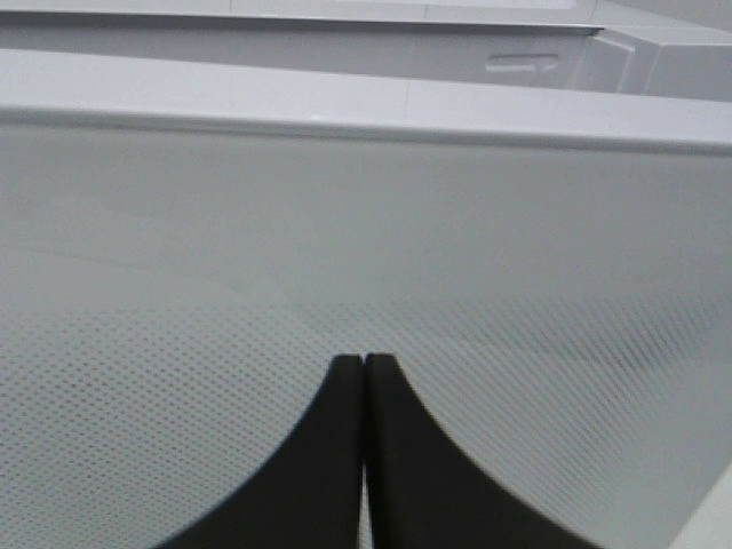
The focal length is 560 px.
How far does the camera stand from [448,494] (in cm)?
7.0

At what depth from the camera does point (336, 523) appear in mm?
63

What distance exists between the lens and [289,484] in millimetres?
72

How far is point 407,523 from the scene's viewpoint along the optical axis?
63mm

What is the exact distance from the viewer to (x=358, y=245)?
11.8cm

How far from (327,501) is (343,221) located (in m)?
0.059

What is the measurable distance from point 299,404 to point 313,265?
0.038 metres

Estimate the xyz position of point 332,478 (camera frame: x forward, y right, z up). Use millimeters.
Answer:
(74, -4, -30)

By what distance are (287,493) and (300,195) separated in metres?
0.058

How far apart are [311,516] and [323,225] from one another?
0.201ft

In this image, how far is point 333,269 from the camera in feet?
0.393

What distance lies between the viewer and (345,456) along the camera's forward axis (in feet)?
0.269

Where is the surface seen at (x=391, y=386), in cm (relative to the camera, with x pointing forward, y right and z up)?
(10.1, 0.5, -2.5)

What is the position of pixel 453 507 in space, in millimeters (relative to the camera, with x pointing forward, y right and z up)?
(67, 11, -30)

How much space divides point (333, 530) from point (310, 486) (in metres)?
0.011

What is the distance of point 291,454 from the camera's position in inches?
3.14

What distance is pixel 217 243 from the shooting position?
11.4 cm
